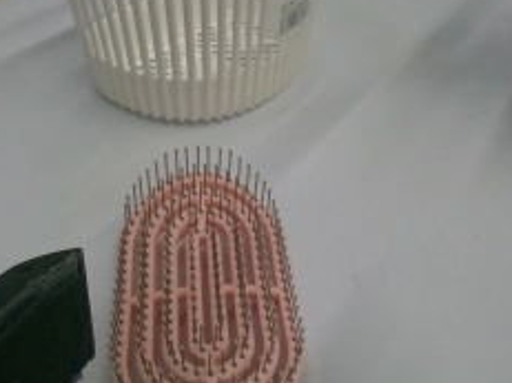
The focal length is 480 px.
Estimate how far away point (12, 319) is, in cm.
6.6
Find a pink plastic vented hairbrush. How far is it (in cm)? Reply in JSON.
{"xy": [207, 330], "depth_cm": 18.4}
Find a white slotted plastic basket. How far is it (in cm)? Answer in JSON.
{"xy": [193, 34], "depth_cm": 23.4}
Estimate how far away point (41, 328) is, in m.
0.071
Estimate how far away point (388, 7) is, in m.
0.407
